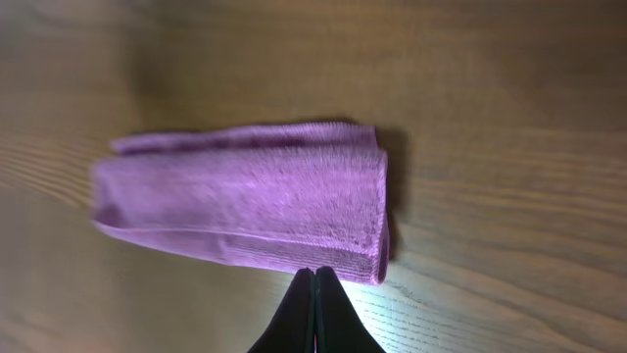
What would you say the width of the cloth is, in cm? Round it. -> About 12 cm
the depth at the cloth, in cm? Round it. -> About 26 cm
